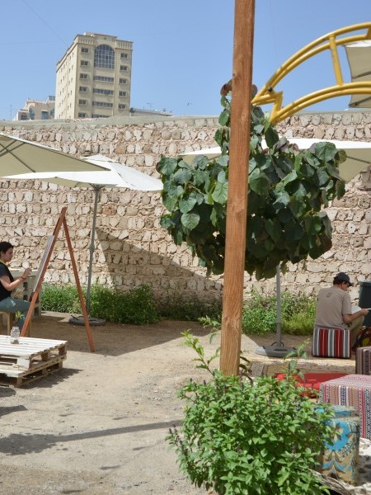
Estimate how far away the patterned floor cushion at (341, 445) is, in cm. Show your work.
Edge pixels: (347, 406), (338, 479)
Physical size: about 36.4 cm
Apparent size = sqrt((347 - 338)^2 + (479 - 406)^2) = 74 px
Focal length: about 660 px
Depth = focal length * physical size / apparent size = 660 * 36.4 / 74 = 324.6 cm
